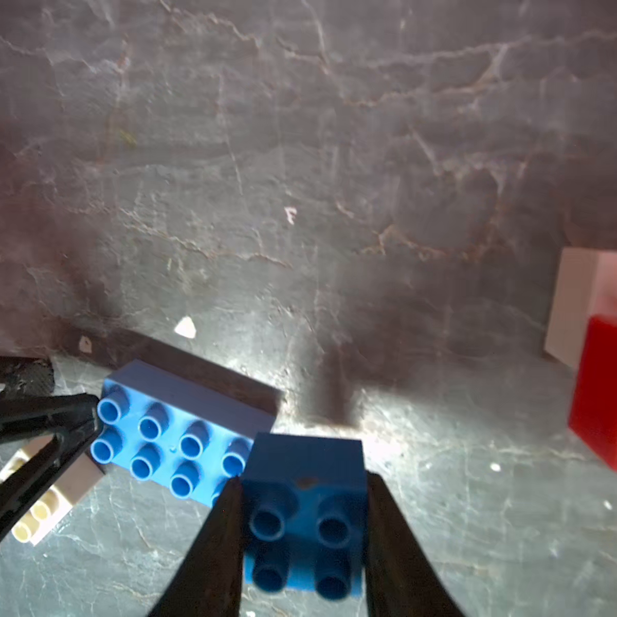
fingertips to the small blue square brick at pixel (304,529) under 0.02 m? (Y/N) Y
